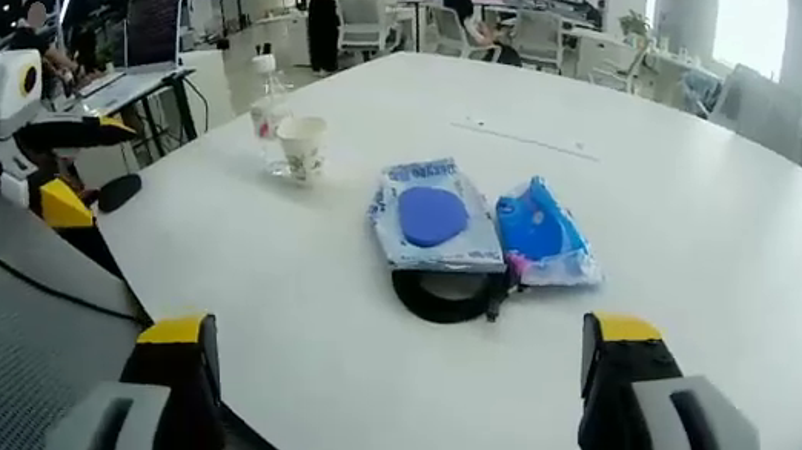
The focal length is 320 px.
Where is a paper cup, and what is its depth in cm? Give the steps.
Location: (301, 132)
Edge pixels: (301, 117), (301, 180)
Size in pixels = 180 - 117 = 63 px
True size ≈ 8.8 cm
Depth = focal length × true size / size in pixels = 320 × 8.8 / 63 = 44.7 cm
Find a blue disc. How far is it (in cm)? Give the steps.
Location: (434, 217)
Edge pixels: (400, 216), (467, 216)
Size in pixels = 467 - 400 = 67 px
True size ≈ 7.4 cm
Depth = focal length × true size / size in pixels = 320 × 7.4 / 67 = 35.3 cm
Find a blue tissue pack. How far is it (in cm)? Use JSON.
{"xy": [547, 251], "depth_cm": 29.2}
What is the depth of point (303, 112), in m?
0.68
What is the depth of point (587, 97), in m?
0.79
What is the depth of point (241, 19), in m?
4.93
